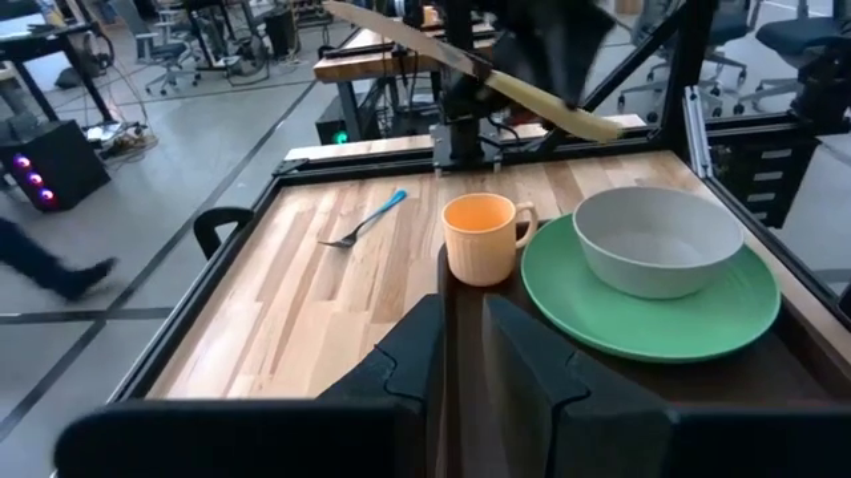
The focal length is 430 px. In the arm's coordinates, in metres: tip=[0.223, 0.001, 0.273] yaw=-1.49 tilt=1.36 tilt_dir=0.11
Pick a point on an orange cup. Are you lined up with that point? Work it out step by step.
Orange cup: pixel (482, 238)
Where the gripper would land if it went straight down: below the image
Offset right in the image: about 0.023 m
Offset up in the image: about 0.324 m
Image right, in the arm's axes = (cos(yaw), sin(yaw)) = (cos(-1.49), sin(-1.49)) = (0.081, -0.997)
Image up, in the arm's axes = (-sin(yaw), cos(yaw)) = (0.997, 0.081)
Move = offset right * image right + offset up * image up = 0.023 * (0.081, -0.997) + 0.324 * (0.997, 0.081) = (0.325, 0.003) m
Goal = tip + move = (0.223, 0.001) + (0.325, 0.003) = (0.548, 0.004) m
Length of the move = sqrt(0.325^2 + 0.003^2) = 0.325 m
Lined up (within 0.02 m)? 0.325 >= 0.02, so no
